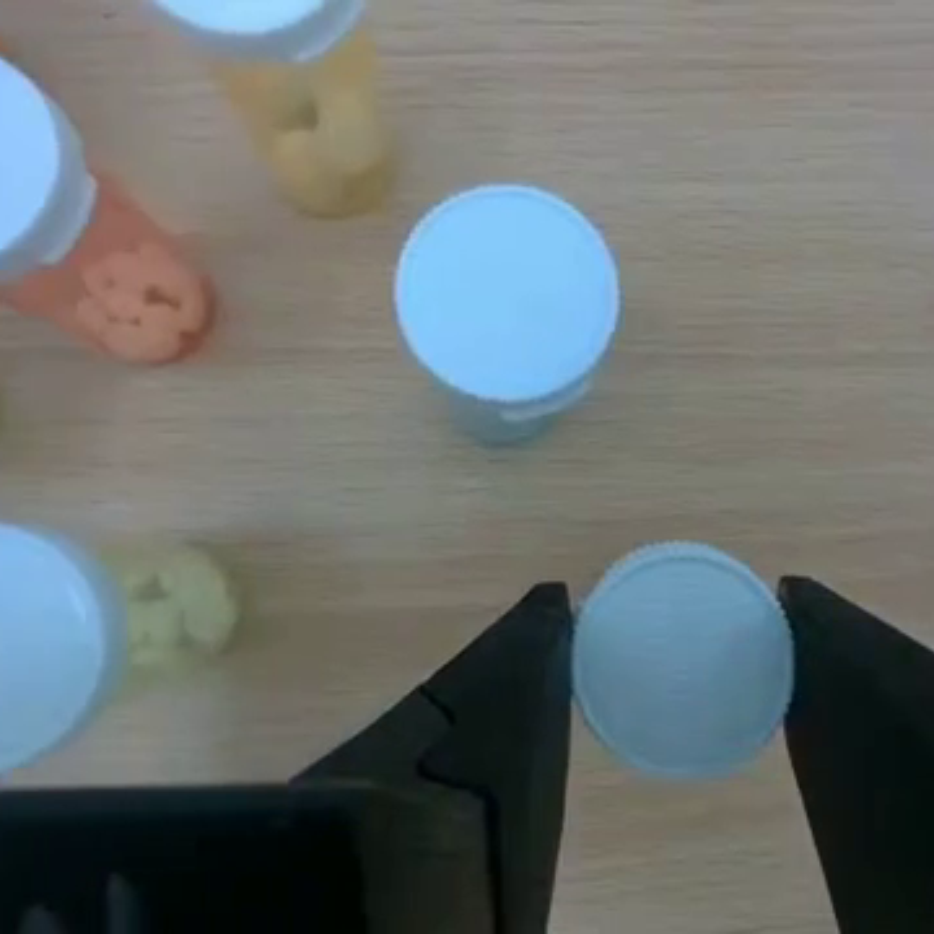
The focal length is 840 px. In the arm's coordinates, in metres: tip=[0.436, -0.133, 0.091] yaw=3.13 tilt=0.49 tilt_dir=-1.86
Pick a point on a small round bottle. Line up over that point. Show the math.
Small round bottle: at (681, 657)
Going straight down, the gripper lands at: (669, 622)
Gap right in the picture: about -0.002 m
Gap up in the picture: about -0.004 m
Picture right, in the arm's axes = (cos(yaw), sin(yaw)) = (cos(3.13), sin(3.13)) = (-1.000, 0.012)
Picture up, in the arm's axes = (-sin(yaw), cos(yaw)) = (-0.012, -1.000)
Move = gap right * picture right + gap up * picture up = -0.002 * (-1.000, 0.012) + (-0.004) * (-0.012, -1.000) = (0.002, 0.004) m
Target = tip + move = (0.436, -0.133) + (0.002, 0.004) = (0.438, -0.129) m
Distance to move = sqrt(0.002^2 + 0.004^2) = 0.004 m
Lined up already (within 0.02 m)? 0.004 < 0.02, so yes
